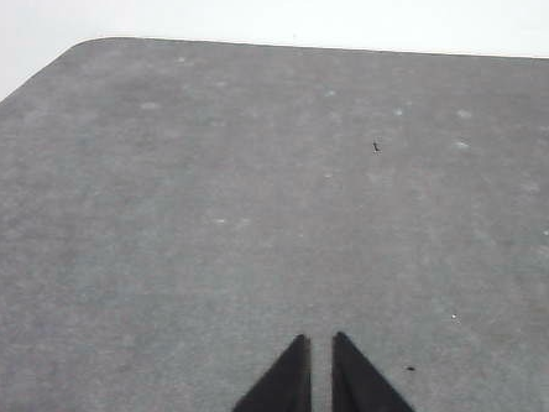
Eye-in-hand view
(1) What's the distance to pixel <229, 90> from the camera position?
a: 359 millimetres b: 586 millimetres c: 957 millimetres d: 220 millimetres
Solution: b
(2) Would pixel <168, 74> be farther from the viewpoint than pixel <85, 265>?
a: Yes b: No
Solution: a
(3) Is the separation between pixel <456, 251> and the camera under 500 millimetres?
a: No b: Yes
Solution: b
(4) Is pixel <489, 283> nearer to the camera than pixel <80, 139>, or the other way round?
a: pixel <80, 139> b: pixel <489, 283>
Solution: b
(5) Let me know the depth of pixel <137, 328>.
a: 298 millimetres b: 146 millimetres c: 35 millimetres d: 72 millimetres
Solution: a
